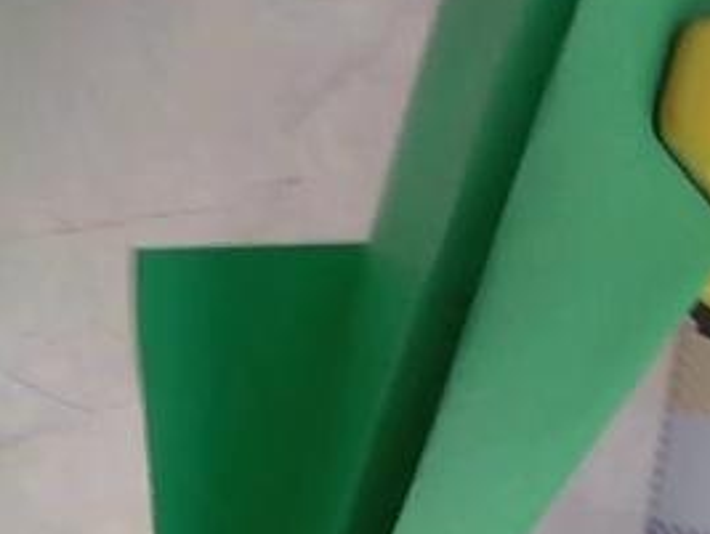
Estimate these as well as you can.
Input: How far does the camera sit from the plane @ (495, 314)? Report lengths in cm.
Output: approx. 12.3 cm
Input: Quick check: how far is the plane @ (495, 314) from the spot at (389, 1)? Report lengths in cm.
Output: approx. 27.4 cm
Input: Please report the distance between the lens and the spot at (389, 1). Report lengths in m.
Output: approx. 0.377 m
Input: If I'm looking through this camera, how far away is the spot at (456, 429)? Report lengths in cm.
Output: approx. 12.2 cm
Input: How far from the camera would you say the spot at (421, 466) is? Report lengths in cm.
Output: approx. 12.1 cm
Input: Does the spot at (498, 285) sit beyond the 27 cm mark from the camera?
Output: no
